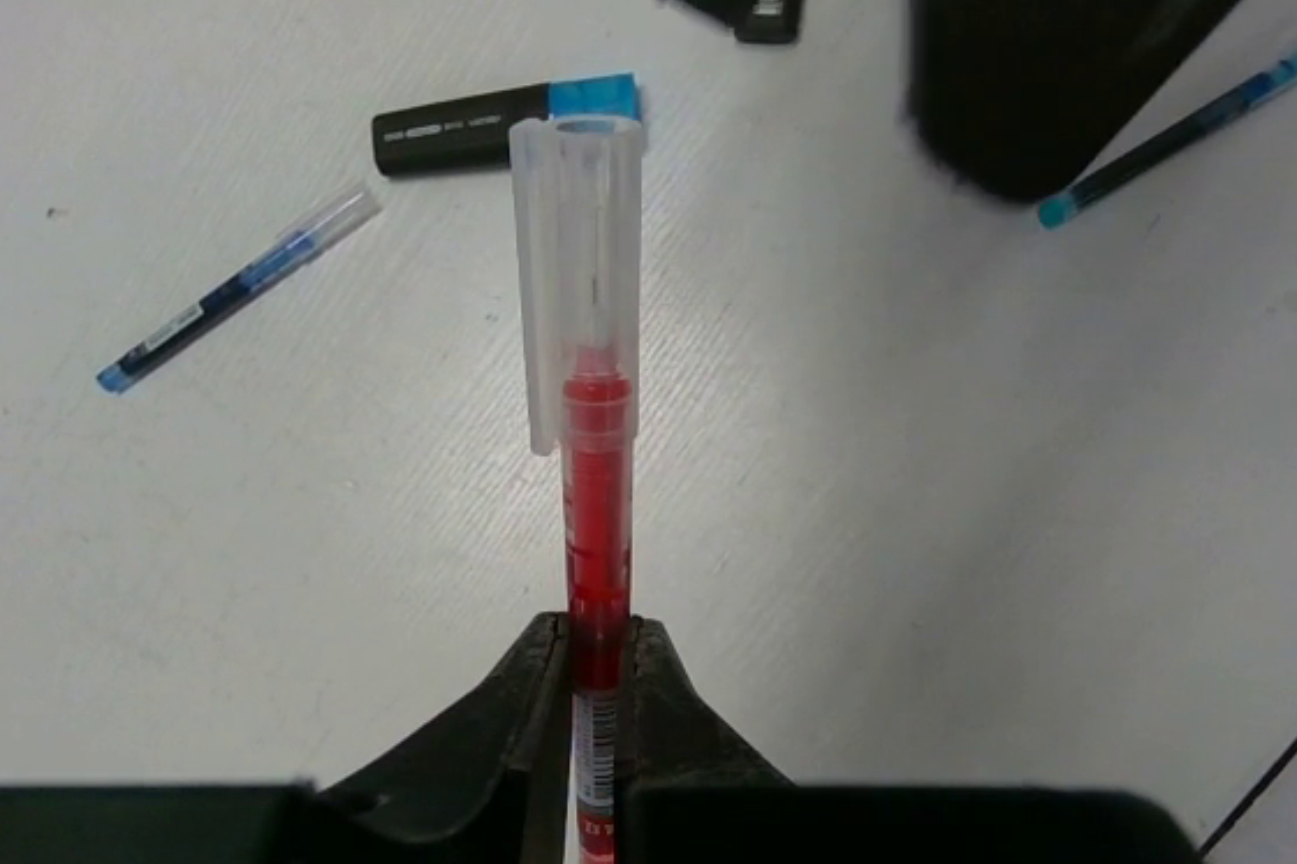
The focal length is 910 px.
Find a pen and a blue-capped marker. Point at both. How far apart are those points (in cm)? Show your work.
Pen: at (350, 209), depth ~ 36.9 cm
Blue-capped marker: at (457, 133), depth ~ 34.8 cm
Offset across the image ~ 5.2 cm
Depth offset = 36.9 - 34.8 = 2.1 cm
Straight-line distance = sqrt(offset across the image**2 + depth offset**2) = sqrt(5.2**2 + 2.1**2) = 5.6 cm
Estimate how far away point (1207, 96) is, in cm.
32.3
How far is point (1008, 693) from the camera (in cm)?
34.6
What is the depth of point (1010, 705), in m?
0.347
